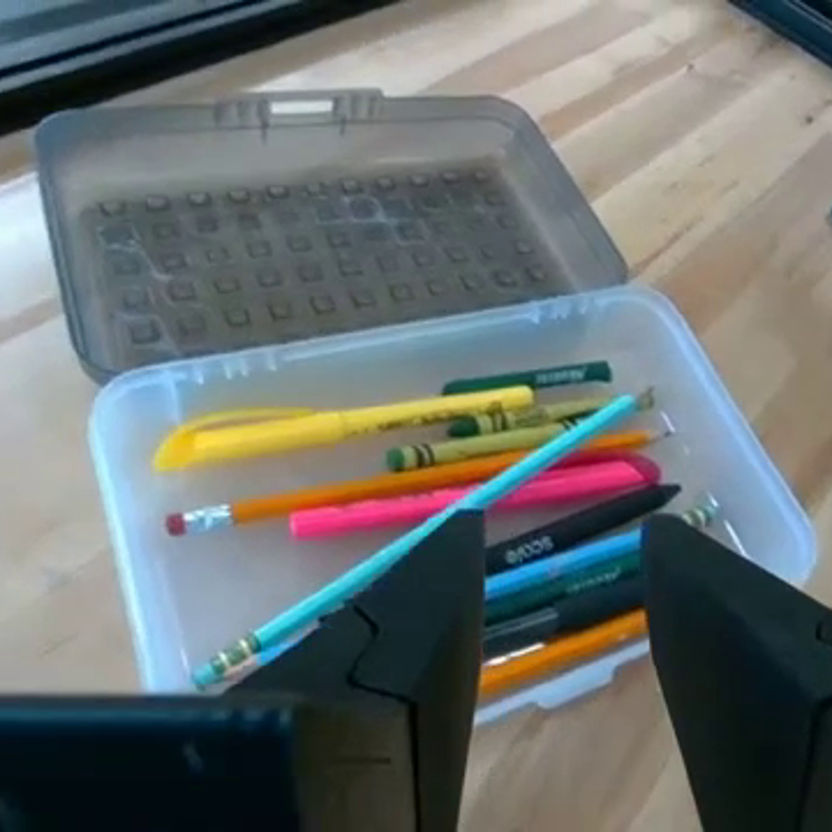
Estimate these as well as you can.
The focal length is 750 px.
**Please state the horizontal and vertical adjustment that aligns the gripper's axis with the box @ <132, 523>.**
In the tool frame, pointing the fingers straight at the box @ <132, 523> calls for a shift of 13.4 cm left and 6.0 cm down.

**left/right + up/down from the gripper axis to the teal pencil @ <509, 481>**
The sideways and vertical offset from the gripper's axis to the teal pencil @ <509, 481> is 0.9 cm left and 5.8 cm down.

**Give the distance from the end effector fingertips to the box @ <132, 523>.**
It measures 19.1 cm.

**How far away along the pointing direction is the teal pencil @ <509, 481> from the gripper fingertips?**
15.4 cm or so.

